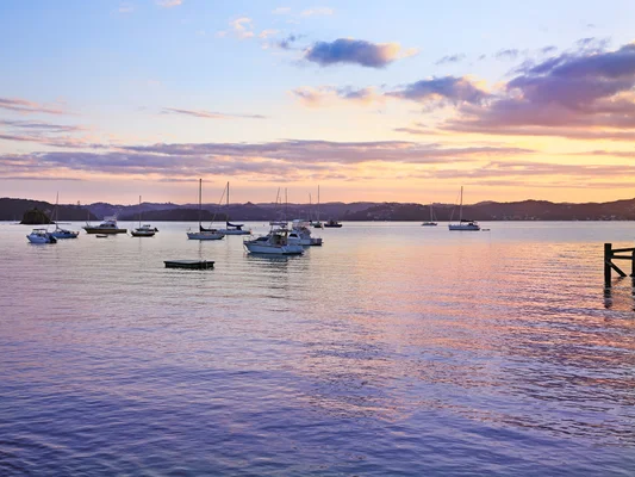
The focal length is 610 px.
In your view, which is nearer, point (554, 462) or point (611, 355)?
point (554, 462)

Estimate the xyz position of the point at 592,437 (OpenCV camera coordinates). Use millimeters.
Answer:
(6814, 4917, 15245)

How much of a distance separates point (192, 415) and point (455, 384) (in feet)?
28.7

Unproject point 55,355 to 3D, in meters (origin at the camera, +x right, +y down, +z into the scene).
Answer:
(-10.25, 4.59, 23.64)

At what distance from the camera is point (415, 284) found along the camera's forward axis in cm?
5422

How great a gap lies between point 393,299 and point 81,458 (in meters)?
31.7

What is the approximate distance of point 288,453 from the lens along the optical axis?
13910mm

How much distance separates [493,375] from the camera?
21.6 metres

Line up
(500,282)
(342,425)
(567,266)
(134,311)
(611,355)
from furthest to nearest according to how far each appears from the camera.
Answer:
(567,266), (500,282), (134,311), (611,355), (342,425)

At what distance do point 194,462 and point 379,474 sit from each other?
4011 millimetres

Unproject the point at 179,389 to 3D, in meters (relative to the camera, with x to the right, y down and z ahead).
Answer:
(-4.36, 4.76, 19.15)

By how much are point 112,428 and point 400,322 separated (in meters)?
20.3

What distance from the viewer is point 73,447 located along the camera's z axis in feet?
46.0

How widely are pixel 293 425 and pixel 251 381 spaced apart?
15.0 feet

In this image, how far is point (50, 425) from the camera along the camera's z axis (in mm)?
15532

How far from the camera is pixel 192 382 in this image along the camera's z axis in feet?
65.7

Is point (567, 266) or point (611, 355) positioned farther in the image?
point (567, 266)

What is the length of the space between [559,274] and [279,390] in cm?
5191

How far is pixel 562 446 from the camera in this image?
14.6 meters

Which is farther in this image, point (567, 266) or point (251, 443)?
point (567, 266)

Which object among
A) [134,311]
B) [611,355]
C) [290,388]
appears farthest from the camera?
[134,311]

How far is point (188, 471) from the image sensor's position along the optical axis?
12743 millimetres

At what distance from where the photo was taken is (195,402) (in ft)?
58.3
